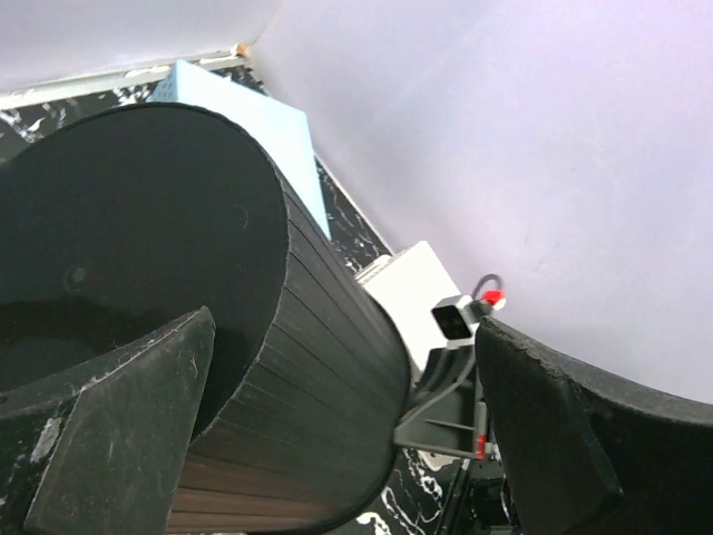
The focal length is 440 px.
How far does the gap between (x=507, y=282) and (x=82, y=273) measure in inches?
27.68

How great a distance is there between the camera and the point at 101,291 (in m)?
0.159

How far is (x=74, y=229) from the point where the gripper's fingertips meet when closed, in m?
0.114

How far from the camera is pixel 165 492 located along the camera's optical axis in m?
0.111

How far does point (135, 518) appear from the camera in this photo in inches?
3.78

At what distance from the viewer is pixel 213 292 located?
0.154m

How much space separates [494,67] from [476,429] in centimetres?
50.0

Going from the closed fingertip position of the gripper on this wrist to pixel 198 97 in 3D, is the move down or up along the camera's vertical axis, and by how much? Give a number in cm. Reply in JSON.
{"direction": "up", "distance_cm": 22.5}

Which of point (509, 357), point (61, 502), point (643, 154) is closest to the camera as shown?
point (61, 502)

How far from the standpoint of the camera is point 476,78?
636mm

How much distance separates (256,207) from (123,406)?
88 mm

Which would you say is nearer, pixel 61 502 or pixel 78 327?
pixel 61 502

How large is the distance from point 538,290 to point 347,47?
1.680 ft

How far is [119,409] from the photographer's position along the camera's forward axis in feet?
0.292

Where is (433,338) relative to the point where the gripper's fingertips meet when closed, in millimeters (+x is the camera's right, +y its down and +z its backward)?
(120, 74, -453)

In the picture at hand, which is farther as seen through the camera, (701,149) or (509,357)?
(701,149)

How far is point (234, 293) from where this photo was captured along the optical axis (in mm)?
152

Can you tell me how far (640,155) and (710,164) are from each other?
7.6cm

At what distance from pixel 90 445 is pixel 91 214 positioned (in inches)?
4.75

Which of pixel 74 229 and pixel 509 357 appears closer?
pixel 509 357

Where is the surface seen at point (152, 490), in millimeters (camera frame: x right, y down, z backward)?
(-47, 53, -104)

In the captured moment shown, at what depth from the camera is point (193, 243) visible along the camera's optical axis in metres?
0.161

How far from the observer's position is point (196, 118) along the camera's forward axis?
0.179 m

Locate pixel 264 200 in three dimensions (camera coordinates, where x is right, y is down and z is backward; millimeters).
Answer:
(-31, -26, -161)

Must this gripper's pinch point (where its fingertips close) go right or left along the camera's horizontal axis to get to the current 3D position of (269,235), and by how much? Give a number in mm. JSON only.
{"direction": "left", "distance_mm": 26}

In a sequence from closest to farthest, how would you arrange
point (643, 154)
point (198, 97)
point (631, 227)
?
point (198, 97)
point (643, 154)
point (631, 227)

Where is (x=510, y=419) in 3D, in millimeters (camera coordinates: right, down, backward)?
(44, 40, -117)
